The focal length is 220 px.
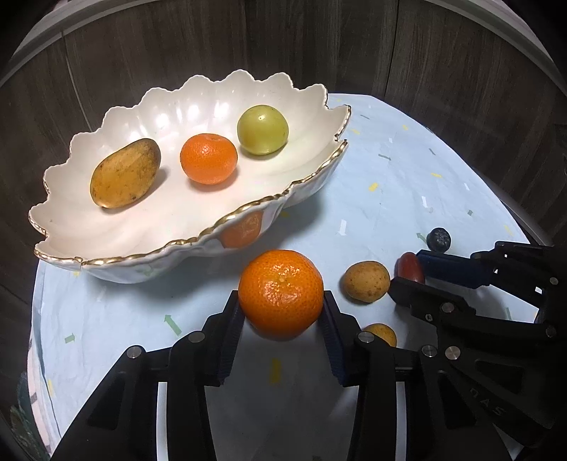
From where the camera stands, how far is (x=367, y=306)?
122mm

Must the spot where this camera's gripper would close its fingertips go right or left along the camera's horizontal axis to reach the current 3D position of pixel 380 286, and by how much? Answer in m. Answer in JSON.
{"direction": "right", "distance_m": 0.055}

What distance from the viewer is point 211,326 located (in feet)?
0.280

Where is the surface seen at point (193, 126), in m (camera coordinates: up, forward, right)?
(0.144, 0.231, -0.108)

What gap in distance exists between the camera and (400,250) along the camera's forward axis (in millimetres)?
144

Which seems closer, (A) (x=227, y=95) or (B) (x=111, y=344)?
(B) (x=111, y=344)

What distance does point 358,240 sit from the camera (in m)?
0.150

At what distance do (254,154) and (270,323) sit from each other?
160mm

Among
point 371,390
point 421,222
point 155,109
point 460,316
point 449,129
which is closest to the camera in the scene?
point 371,390

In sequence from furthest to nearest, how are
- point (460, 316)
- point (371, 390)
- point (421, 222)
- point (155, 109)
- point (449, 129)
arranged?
1. point (449, 129)
2. point (155, 109)
3. point (421, 222)
4. point (460, 316)
5. point (371, 390)

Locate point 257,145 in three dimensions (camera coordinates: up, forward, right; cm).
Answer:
(8.4, 17.6, -2.0)

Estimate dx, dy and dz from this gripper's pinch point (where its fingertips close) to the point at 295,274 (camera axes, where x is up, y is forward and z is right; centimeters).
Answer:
(2.0, -3.0, 0.8)

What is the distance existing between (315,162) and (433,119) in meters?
0.380

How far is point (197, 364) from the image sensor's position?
2.51 inches

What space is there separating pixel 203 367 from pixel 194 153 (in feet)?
0.462

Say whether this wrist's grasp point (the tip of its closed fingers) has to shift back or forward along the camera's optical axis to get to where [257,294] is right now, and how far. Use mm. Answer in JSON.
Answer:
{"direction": "back", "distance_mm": 35}

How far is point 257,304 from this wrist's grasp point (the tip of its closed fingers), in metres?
0.038

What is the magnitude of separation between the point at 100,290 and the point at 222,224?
0.136 meters

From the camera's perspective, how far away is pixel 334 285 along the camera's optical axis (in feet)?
0.430

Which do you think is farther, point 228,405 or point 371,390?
point 228,405

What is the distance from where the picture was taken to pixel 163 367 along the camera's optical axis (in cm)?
6.3

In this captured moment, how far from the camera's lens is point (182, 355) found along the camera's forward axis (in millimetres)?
64

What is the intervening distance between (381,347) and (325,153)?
0.372ft

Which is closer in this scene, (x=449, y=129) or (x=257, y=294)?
(x=257, y=294)

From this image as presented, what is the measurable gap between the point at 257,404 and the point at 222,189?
0.505 ft

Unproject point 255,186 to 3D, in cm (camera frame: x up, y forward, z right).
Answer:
(4.4, 16.9, -2.0)

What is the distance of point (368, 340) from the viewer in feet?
0.242
